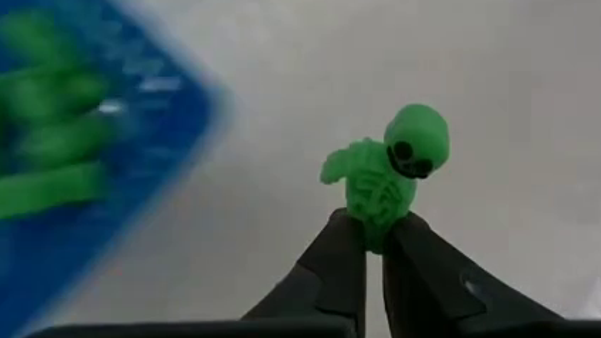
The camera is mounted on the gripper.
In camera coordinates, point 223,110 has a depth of 7 in.
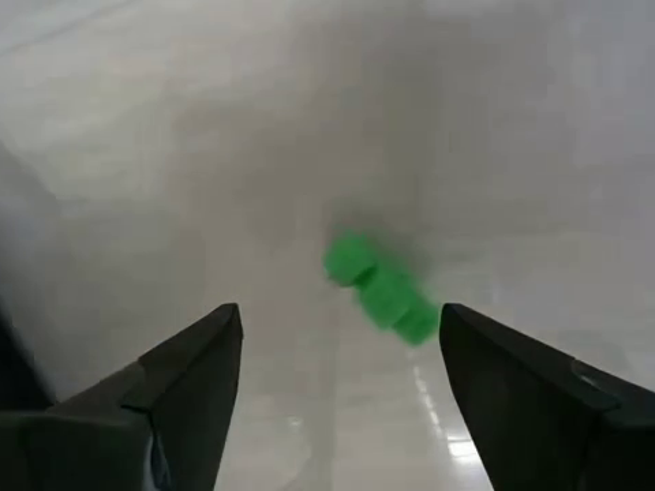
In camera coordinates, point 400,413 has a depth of 7 in.
